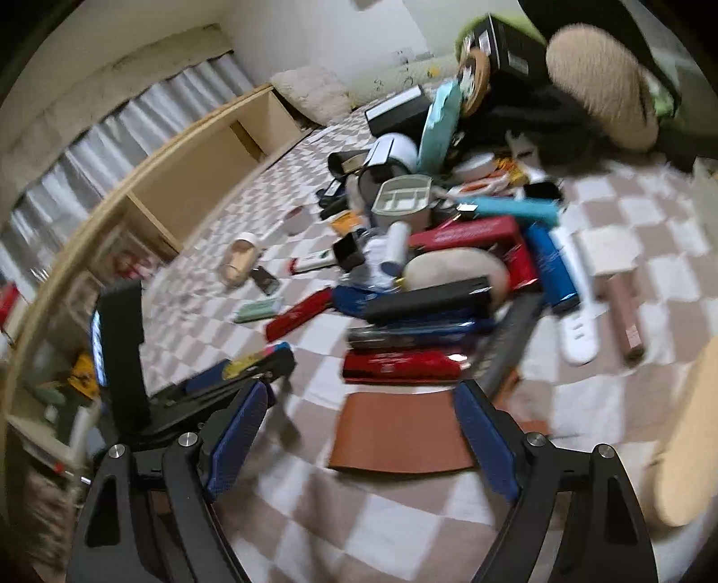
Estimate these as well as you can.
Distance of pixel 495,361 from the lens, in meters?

0.13 meters

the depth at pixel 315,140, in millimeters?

805 millimeters

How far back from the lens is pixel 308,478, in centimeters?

14 centimeters

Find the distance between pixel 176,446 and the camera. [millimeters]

64 millimeters

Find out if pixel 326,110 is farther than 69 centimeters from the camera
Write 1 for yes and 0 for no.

1

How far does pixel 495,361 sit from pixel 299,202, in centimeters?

46 centimeters

